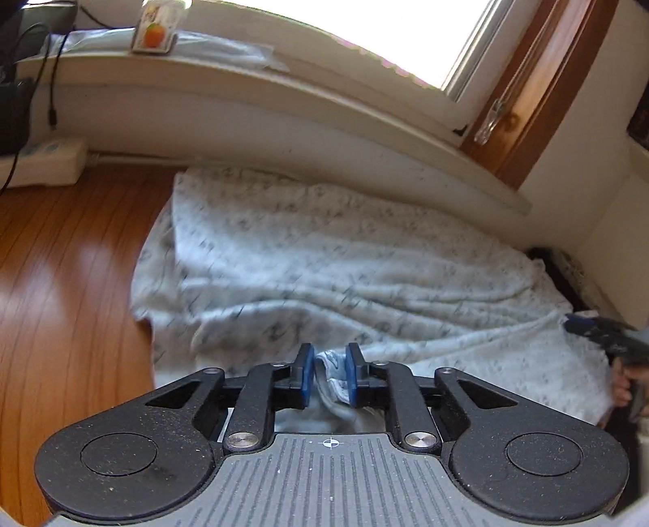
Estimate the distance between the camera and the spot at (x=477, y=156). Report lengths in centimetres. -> 47cm
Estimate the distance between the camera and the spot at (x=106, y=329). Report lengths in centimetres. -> 13cm
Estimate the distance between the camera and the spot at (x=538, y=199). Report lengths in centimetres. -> 51cm
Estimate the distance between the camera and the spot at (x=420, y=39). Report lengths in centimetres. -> 36cm
